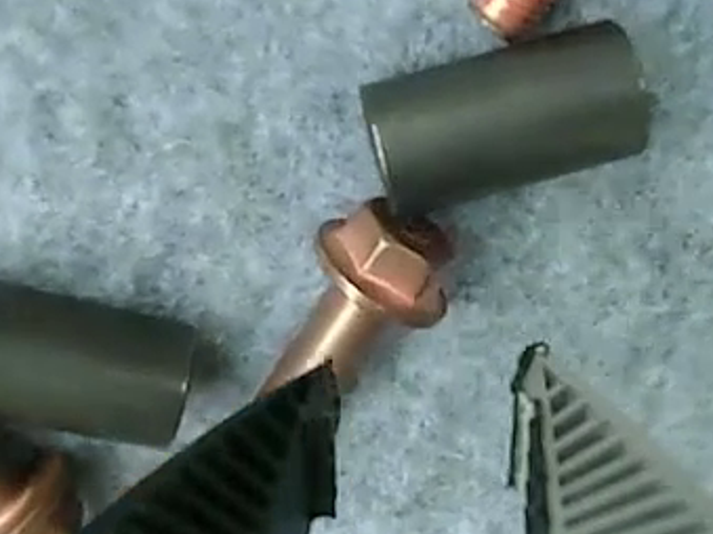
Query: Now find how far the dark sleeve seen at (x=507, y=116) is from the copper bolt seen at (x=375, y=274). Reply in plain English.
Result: The 3D distance between the copper bolt seen at (x=375, y=274) and the dark sleeve seen at (x=507, y=116) comes to 0.026 m.
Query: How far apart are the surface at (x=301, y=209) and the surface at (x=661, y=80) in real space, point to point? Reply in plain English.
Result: The direct distance between the surface at (x=301, y=209) and the surface at (x=661, y=80) works out to 0.053 m.
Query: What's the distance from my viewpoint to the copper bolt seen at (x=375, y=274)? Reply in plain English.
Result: In camera coordinates, the copper bolt seen at (x=375, y=274) has a depth of 0.122 m.
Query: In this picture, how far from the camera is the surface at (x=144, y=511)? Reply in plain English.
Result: The surface at (x=144, y=511) has a depth from the camera of 0.097 m.
